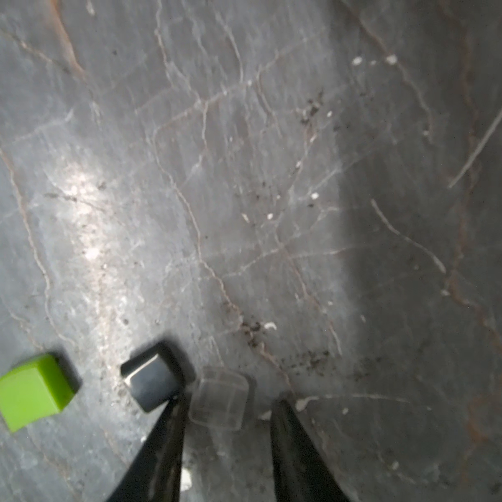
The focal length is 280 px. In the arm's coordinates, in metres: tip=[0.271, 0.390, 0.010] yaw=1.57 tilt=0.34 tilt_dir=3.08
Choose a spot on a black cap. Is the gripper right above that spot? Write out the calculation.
Black cap: at (151, 375)
Where the gripper would land: (234, 410)
Error right in the picture ≈ -0.027 m
Error up in the picture ≈ 0.014 m
Picture right, in the arm's axes = (cos(yaw), sin(yaw)) = (cos(1.57), sin(1.57)) = (0.001, 1.000)
Picture up, in the arm's axes = (-sin(yaw), cos(yaw)) = (-1.000, 0.001)
Move = error right * picture right + error up * picture up = -0.027 * (0.001, 1.000) + 0.014 * (-1.000, 0.001) = (-0.014, -0.027) m
Target = tip + move = (0.271, 0.390) + (-0.014, -0.027) = (0.257, 0.363) m
Length of the move = sqrt((-0.014)^2 + (-0.027)^2) = 0.030 m
Lined up (within 0.02 m)? 0.030 >= 0.02, so no
